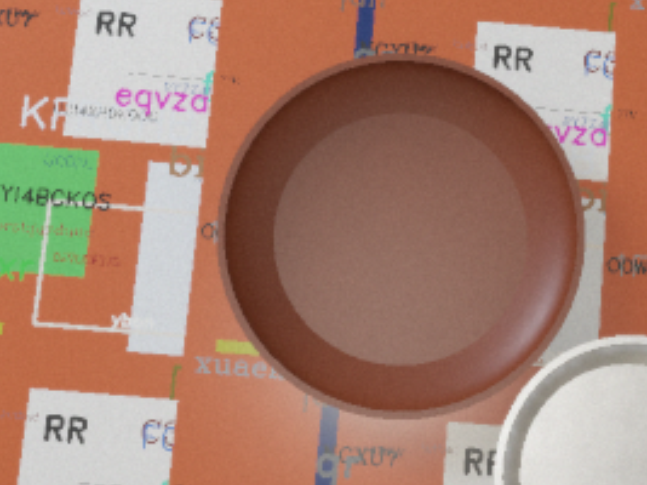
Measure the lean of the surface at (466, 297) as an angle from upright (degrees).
90

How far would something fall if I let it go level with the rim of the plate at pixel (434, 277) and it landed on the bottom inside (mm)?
23

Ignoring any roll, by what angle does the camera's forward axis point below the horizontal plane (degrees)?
82

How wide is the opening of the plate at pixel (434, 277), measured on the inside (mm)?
212

